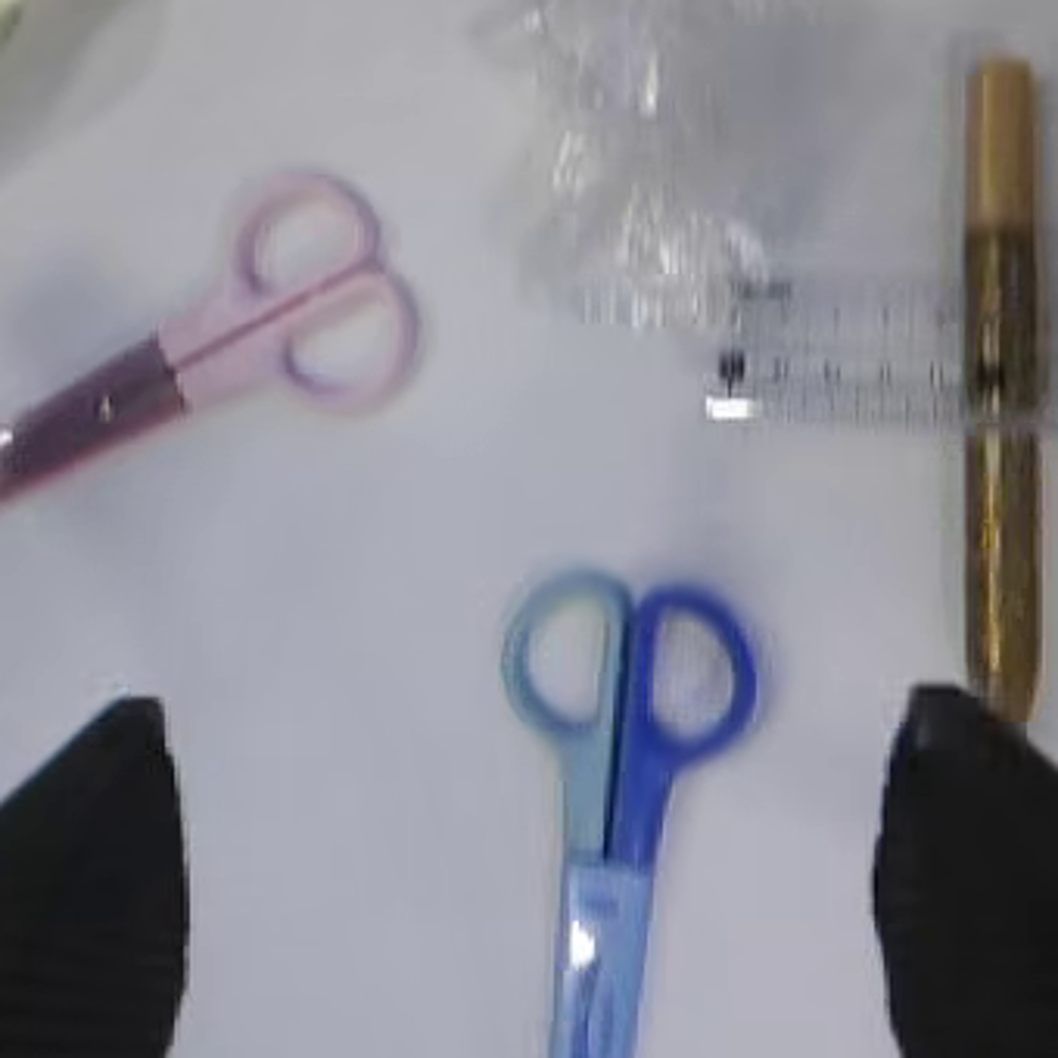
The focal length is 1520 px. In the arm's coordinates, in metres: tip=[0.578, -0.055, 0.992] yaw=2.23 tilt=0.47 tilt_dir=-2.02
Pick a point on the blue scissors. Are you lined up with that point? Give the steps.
Blue scissors: pixel (614, 885)
Going straight down, the gripper lands at: (717, 525)
Error right in the image ≈ -0.020 m
Error up in the image ≈ -0.072 m
Image right, in the arm's axes = (cos(yaw), sin(yaw)) = (cos(2.23), sin(2.23)) = (-0.612, 0.790)
Image up, in the arm's axes = (-sin(yaw), cos(yaw)) = (-0.790, -0.612)
Move = error right · image right + error up · image up = -0.020 · (-0.612, 0.790) + (-0.072) · (-0.790, -0.612) = (0.069, 0.028) m
Goal = tip + move = (0.578, -0.055) + (0.069, 0.028) = (0.647, -0.027) m
Length of the move = √(0.069² + 0.028²) = 0.074 m
Lined up (within 0.02 m)? 0.074 ≥ 0.02, so no
